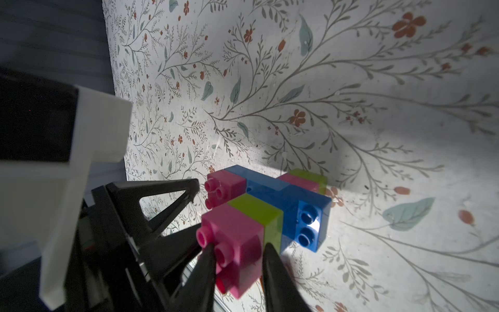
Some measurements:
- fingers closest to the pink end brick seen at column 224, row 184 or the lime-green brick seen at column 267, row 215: the lime-green brick
